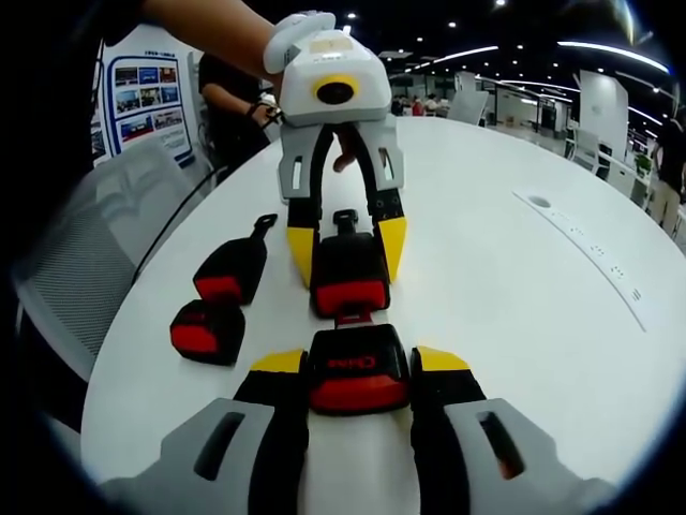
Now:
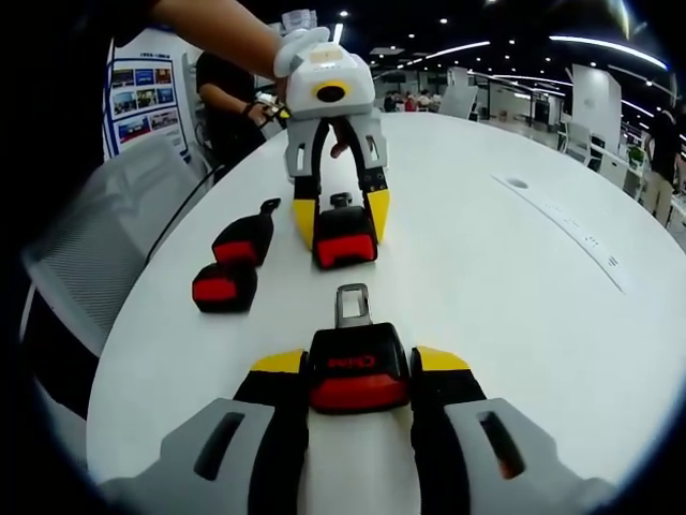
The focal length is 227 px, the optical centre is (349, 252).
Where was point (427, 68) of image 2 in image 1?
[434, 72]
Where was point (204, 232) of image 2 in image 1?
[196, 247]
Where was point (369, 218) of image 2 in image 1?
[381, 255]
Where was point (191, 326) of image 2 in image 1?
[174, 370]
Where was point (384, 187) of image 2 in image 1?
[399, 214]
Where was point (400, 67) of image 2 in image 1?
[408, 70]
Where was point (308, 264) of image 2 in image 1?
[305, 304]
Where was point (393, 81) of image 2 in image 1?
[401, 84]
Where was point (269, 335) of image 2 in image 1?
hidden
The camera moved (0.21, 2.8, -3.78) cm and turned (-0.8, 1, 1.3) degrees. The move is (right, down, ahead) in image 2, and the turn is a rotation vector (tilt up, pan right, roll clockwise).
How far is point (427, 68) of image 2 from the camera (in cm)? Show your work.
Same point in image 1: (434, 72)
Lens distortion: too large to triangulate
Estimated depth ≈ 460.1 cm
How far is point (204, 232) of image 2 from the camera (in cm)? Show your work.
Same point in image 1: (196, 247)
Lens distortion: too large to triangulate
Estimated depth ≈ 28.9 cm
